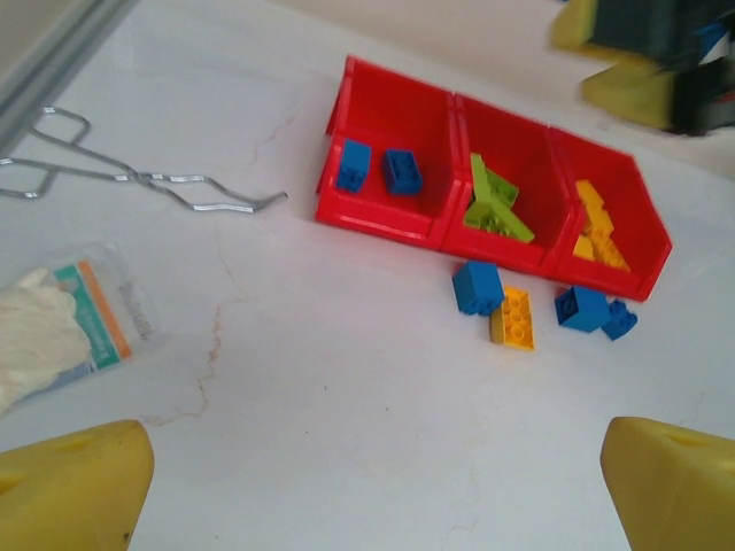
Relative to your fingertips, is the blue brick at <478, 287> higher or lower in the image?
In the image, the blue brick at <478, 287> appears higher than the fingertips.

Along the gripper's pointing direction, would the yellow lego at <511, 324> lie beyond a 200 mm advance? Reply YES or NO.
YES

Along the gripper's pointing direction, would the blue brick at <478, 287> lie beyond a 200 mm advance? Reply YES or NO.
YES

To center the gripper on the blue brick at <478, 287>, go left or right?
Right for the blue brick at <478, 287>.

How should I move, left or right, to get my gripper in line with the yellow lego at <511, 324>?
Easy: right.

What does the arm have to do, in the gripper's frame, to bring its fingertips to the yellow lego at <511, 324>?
It's 128 mm right, 147 mm down and 284 mm forward.

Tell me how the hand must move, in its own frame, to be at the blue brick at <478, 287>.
The TCP reaches the blue brick at <478, 287> after a tool-frame translation of 96 mm right, 116 mm down and 296 mm forward.

